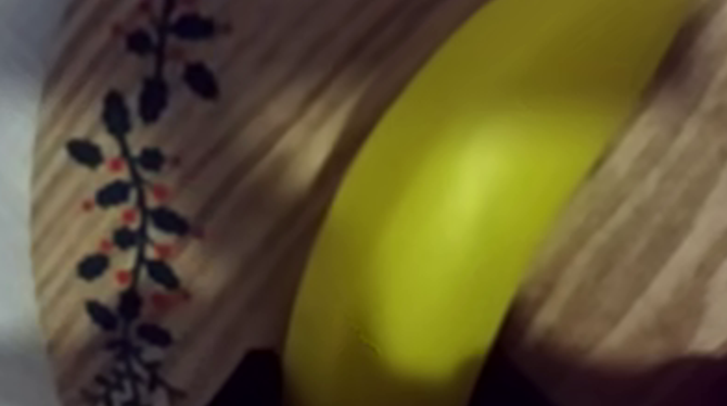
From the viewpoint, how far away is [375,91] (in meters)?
0.131

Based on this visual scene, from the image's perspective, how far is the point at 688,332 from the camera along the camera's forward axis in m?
0.148

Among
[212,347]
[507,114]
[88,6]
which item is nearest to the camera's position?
[507,114]

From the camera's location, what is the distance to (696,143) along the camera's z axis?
137 mm

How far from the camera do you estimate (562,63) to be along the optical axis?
4.02 inches

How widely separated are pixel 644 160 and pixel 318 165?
6.6cm

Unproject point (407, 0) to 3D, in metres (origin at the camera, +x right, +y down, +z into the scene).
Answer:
(0.008, -0.037, 0.127)

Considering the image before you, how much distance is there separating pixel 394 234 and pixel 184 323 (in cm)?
6.0

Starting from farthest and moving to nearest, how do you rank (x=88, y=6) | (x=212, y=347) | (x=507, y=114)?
(x=212, y=347)
(x=88, y=6)
(x=507, y=114)

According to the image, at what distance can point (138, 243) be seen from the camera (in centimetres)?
13.6

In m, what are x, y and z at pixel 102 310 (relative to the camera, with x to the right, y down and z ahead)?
(-0.054, 0.022, 0.140)

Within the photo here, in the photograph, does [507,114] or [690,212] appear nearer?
[507,114]

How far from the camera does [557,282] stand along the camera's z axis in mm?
146

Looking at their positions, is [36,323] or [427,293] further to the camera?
[36,323]

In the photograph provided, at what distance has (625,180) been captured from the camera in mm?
140

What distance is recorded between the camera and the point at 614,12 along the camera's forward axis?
0.104 m

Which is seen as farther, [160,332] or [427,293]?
[160,332]

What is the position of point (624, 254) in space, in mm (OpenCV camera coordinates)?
(55, 11, 144)

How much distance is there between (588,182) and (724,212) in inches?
1.28

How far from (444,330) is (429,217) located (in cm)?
1.7

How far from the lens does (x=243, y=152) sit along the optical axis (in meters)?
0.132

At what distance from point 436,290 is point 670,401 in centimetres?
8.6
